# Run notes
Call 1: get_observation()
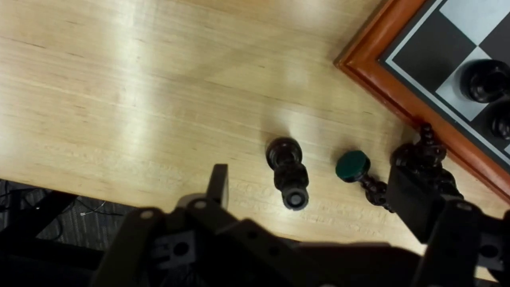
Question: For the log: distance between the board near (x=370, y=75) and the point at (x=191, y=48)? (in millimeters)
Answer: 136 mm

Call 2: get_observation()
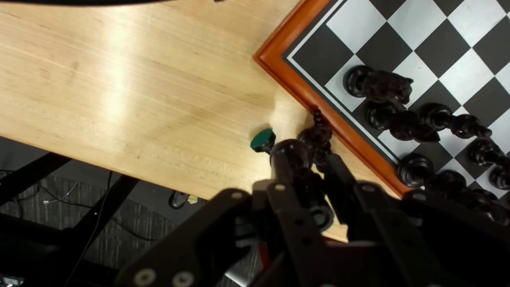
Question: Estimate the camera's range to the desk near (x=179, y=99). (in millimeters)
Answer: 301 mm

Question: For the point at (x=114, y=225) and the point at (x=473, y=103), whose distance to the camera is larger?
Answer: The point at (x=114, y=225)

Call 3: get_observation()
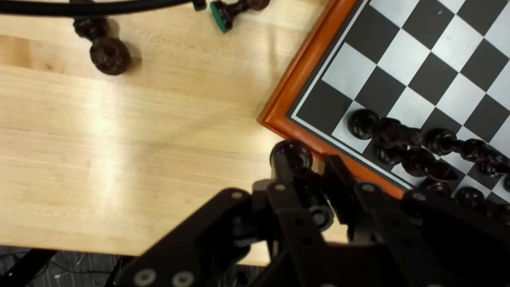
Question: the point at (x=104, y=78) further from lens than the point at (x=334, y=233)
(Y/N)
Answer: N

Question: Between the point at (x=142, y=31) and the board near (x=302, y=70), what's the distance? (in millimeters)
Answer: 154 mm

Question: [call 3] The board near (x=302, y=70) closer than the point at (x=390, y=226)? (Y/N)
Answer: N

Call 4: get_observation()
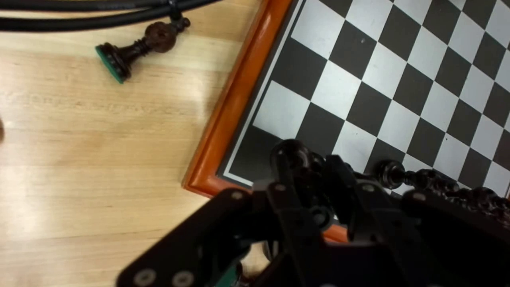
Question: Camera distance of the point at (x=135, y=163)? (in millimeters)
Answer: 225 mm

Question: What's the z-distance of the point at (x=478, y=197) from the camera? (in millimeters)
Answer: 259 mm

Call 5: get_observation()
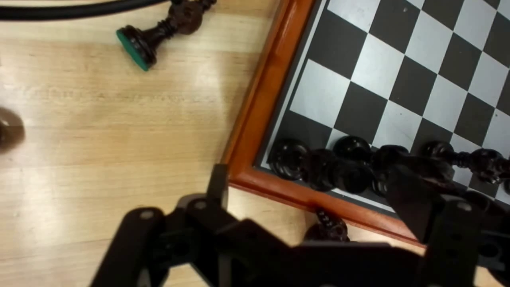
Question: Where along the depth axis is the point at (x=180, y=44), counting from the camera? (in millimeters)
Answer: 202 mm

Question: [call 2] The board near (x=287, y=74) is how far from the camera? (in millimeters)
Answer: 280 mm

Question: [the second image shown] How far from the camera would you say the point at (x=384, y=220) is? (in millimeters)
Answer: 98 mm

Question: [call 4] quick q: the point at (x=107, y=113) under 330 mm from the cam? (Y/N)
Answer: Y

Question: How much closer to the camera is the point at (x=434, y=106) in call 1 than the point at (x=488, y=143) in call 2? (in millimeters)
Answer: 83 mm

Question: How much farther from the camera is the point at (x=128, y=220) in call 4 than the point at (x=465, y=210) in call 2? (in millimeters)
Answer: 114 mm

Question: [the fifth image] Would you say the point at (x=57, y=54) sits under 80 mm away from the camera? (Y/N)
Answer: N

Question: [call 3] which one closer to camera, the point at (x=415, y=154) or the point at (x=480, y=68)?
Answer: The point at (x=415, y=154)

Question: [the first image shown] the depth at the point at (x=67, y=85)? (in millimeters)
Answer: 233 mm

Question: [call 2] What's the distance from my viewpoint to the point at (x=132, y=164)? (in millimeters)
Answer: 319 mm

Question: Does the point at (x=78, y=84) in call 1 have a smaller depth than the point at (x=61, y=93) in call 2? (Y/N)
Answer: Y

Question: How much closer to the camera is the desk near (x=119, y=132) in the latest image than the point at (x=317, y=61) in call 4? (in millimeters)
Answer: 48 mm

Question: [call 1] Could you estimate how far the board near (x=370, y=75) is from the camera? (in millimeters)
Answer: 214 mm

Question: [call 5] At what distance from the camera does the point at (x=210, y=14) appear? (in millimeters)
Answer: 206 mm

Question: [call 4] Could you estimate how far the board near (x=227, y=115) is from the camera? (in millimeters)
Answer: 226 mm

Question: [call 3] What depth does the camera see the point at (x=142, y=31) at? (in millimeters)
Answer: 271 mm

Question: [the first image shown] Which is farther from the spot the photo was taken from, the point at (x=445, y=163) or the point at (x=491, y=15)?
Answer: The point at (x=445, y=163)

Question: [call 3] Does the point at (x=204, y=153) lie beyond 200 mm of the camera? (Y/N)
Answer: Y

